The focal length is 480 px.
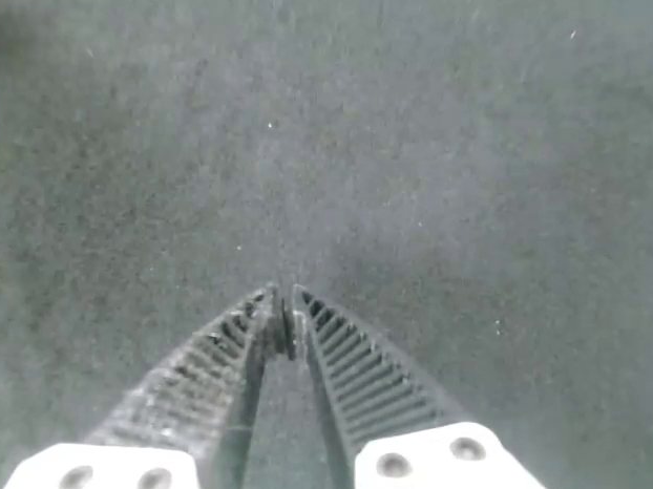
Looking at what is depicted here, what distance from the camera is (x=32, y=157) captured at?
0.168 meters

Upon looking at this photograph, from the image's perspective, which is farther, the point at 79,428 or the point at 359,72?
the point at 359,72

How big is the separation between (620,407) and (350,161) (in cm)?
12.4

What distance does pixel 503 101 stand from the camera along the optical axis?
6.99 inches

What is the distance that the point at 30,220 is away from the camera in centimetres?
16.4

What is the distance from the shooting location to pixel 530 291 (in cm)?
16.6

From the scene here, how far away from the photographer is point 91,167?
168mm

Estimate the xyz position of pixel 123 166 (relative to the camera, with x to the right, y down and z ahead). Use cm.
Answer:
(-7.2, -2.8, 16.8)

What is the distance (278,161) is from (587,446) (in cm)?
14.1

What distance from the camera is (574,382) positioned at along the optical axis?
0.531 feet

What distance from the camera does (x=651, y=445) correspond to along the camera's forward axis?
159 millimetres

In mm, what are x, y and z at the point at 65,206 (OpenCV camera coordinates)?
(-91, -13, 165)

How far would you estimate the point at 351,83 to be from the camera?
17.7cm

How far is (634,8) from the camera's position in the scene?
0.186 metres

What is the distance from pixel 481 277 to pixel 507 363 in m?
0.030

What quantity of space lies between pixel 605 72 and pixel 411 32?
0.246 feet

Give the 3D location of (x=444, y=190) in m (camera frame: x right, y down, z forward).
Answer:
(0.042, -0.019, 0.171)

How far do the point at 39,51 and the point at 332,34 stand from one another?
0.108 meters

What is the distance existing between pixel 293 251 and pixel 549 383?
0.317 feet
